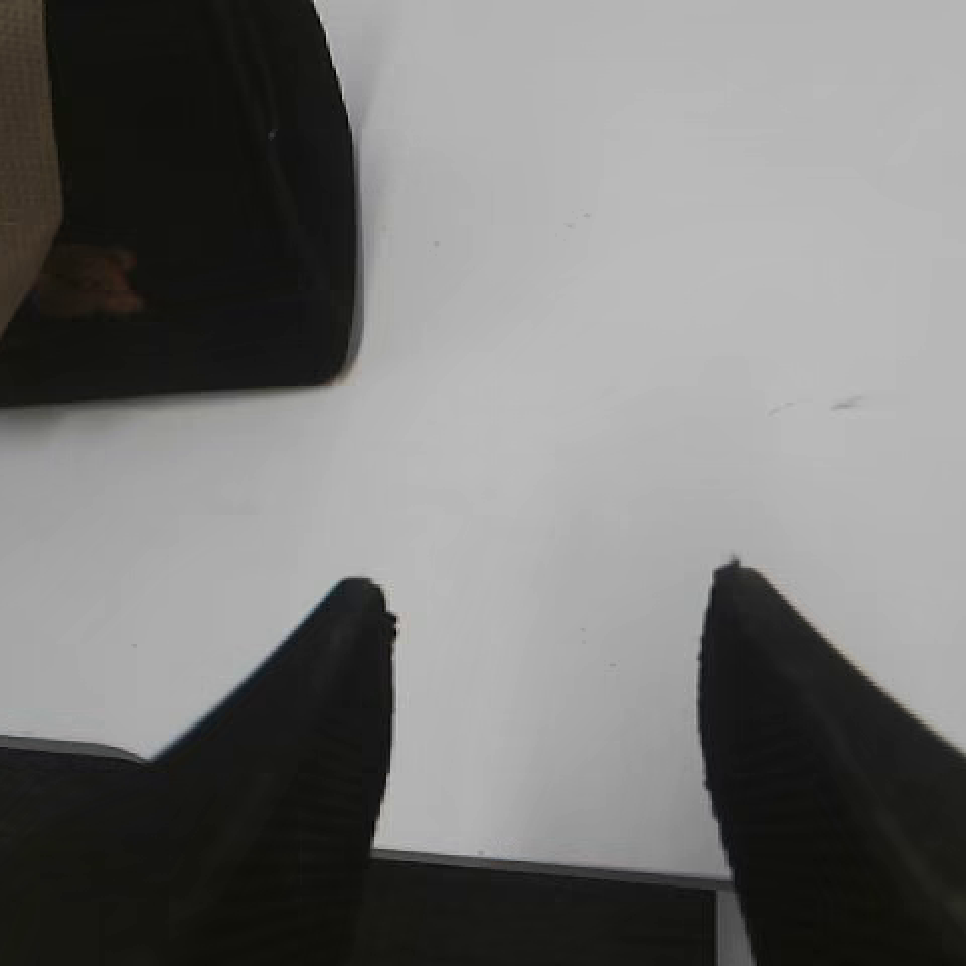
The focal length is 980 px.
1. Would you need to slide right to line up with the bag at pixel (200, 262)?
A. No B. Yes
A.
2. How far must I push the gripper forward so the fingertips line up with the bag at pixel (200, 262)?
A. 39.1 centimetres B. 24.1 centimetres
B.
